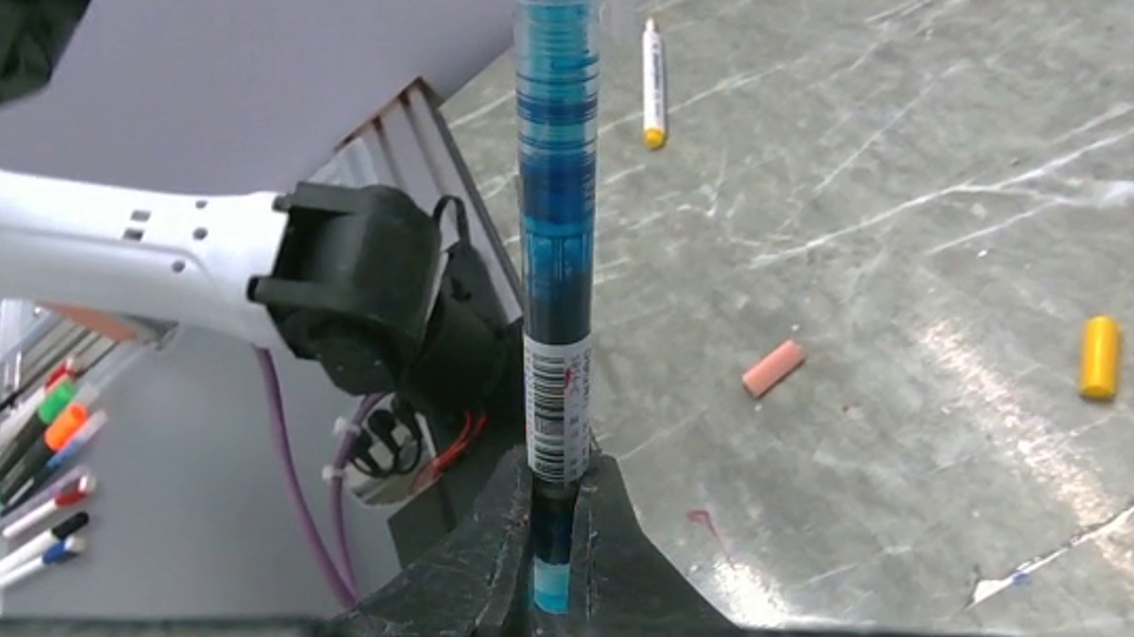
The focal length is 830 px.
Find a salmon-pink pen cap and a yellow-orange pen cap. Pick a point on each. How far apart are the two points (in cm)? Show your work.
Salmon-pink pen cap: pixel (775, 371), depth ≈ 39.4 cm
Yellow-orange pen cap: pixel (1099, 356), depth ≈ 32.2 cm
Offset in the image plane ≈ 11.2 cm
Depth offset = 39.4 - 32.2 = 7.2 cm
Total distance = √(offset in the image plane² + depth offset²) = √(11.2² + 7.2²) = 13.3 cm
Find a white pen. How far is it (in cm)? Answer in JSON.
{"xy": [653, 83], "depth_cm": 52.2}
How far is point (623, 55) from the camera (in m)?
0.559
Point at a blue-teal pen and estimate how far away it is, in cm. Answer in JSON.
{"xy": [550, 188], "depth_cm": 10.3}
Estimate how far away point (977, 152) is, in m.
0.395
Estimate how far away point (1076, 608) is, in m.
0.299
